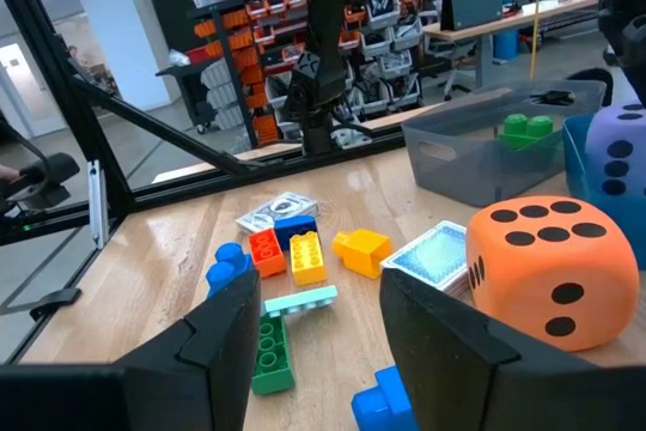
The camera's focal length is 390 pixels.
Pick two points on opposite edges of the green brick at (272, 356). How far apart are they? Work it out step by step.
Physical span ≈ 6.1 cm
Edge pixels: (272, 317), (272, 392)
Span in pixels = 392 − 317 = 75 px
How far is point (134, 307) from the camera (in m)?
0.434
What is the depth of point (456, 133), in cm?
54.2
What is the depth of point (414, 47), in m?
2.021
